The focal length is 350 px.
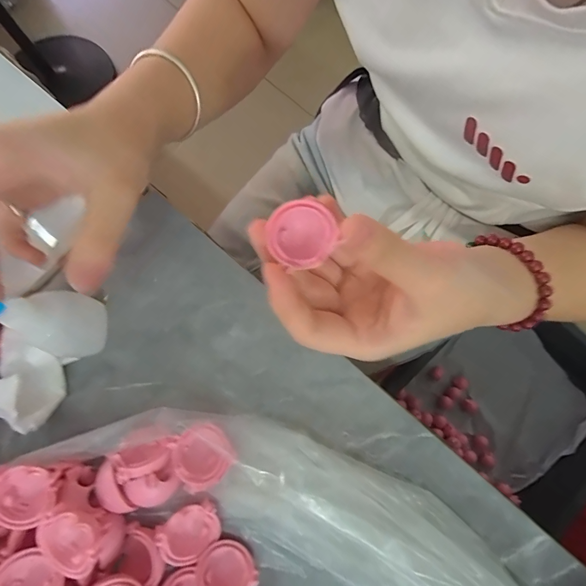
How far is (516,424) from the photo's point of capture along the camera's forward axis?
784 mm

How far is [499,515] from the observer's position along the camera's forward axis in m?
0.196

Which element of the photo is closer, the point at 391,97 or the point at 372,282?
the point at 372,282

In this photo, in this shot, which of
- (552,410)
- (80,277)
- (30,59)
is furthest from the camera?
(30,59)

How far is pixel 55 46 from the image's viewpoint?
1.189 m

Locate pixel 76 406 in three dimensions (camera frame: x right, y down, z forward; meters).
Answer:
(-0.132, 0.069, 0.210)

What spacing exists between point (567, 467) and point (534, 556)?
73.4cm

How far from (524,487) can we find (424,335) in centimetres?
83.7

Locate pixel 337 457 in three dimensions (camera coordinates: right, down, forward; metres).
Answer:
(0.025, 0.095, 0.199)

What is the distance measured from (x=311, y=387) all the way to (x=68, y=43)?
5.178 ft

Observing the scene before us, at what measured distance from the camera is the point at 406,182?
12.90 inches

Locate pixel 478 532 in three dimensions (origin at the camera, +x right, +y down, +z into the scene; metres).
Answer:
(0.103, 0.133, 0.192)

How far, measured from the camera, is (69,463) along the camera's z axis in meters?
0.183

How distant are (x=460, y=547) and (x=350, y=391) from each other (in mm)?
95

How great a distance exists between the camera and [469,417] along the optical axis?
0.794 m

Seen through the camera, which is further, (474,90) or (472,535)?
(474,90)

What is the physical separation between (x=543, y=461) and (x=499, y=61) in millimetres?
881

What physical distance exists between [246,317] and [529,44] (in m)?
0.214

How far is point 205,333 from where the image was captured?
0.221 metres

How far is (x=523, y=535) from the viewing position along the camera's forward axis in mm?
196

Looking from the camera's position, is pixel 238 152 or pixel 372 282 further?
pixel 238 152

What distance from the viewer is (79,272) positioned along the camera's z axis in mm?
172

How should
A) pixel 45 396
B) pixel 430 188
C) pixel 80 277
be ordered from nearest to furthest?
pixel 80 277
pixel 45 396
pixel 430 188
